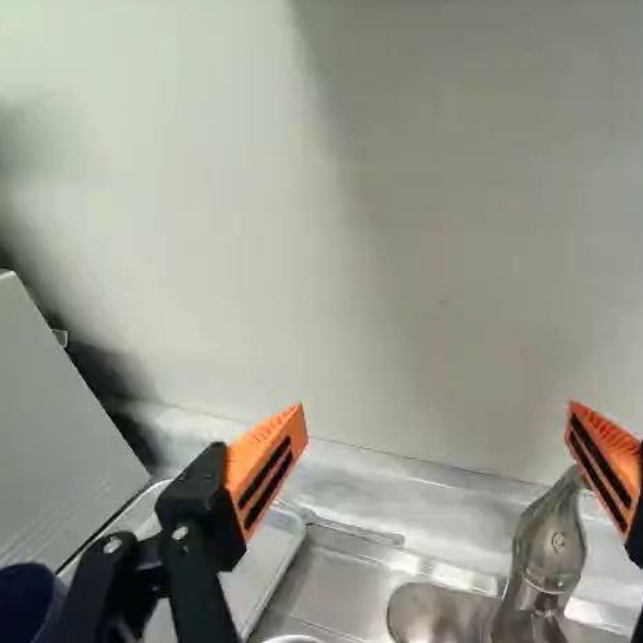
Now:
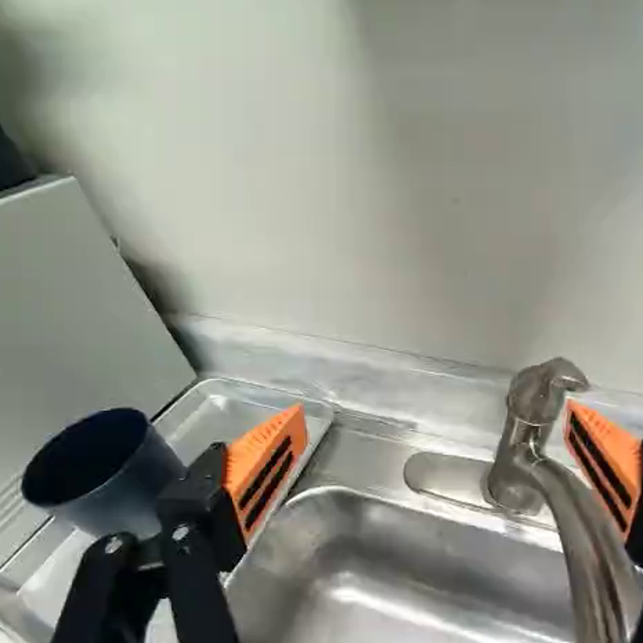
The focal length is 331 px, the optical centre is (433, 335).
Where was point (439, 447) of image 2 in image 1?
[430, 574]
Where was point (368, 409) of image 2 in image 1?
[347, 519]
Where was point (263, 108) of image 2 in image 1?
[228, 199]
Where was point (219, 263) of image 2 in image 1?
[182, 352]
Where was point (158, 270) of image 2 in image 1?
[115, 357]
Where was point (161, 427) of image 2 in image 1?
hidden
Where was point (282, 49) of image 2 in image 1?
[248, 140]
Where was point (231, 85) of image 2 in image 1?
[193, 175]
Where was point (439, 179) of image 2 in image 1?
[425, 276]
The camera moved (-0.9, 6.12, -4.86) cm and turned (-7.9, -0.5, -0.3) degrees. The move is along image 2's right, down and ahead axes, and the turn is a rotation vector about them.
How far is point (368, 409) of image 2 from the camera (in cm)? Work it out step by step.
In image 1: (347, 519)
Lens distortion: small
With the camera's turn undone = (347, 519) rotated by (7.9, 0.5, 0.3) degrees = (355, 462)
Disparity in y = 462 - 409 = 53 px
Pixels from centre = 462 - 335 = 127 px
Depth = (focal length * move down - pixels from centre * move ahead) / disparity = (331 * 6.12 - 127 * (-4.86)) / 53 = (2025.72 - (-617.22)) / 53 = 2642.94 / 53 = 49.9 cm
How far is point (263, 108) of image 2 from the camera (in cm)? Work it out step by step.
In image 1: (228, 199)
Lens distortion: small
With the camera's turn undone = (228, 199) rotated by (7.9, 0.5, 0.3) degrees = (219, 142)
Disparity in x = 219 - 263 = -44 px
Pixels from centre = 219 - 433 = -214 px
Depth = (focal length * move right - pixels from centre * move ahead) / disparity = (331 * (-0.9) - (-214) * (-4.86)) / (-44) = (-297.9 - 1040.04) / (-44) = -1337.94 / (-44) = 30.4 cm
